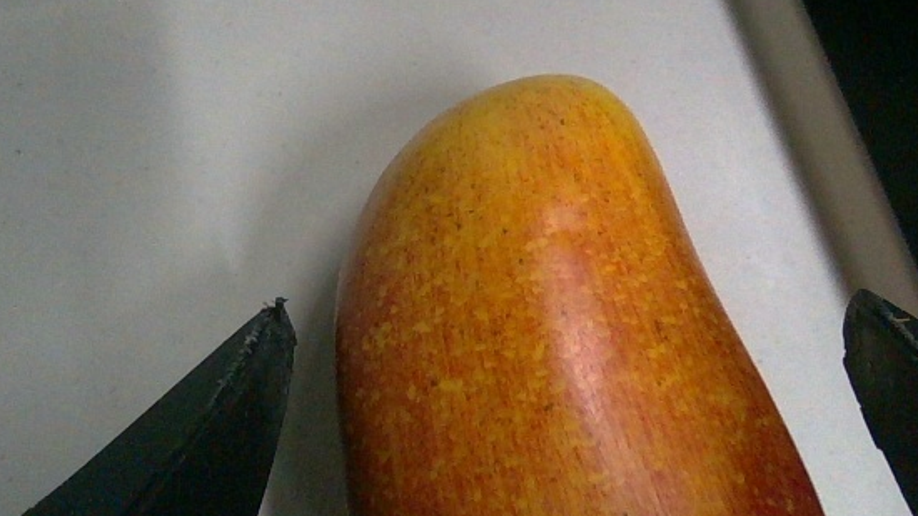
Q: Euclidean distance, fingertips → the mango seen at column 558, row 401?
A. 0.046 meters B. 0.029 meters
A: B
